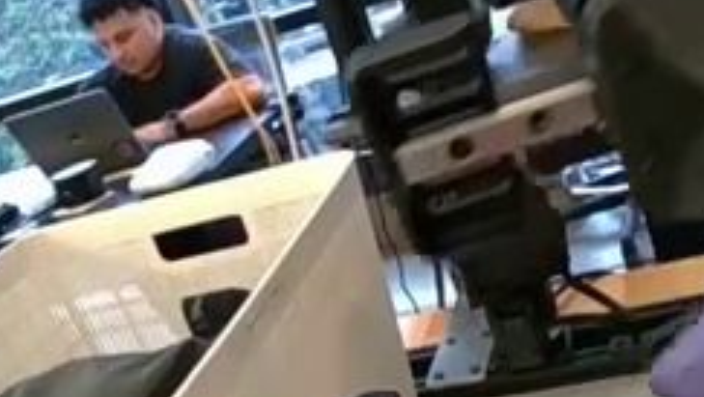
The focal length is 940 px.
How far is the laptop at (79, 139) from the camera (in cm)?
242.4
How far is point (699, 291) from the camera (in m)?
0.795
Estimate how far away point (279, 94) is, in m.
2.544
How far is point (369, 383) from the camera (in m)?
0.634
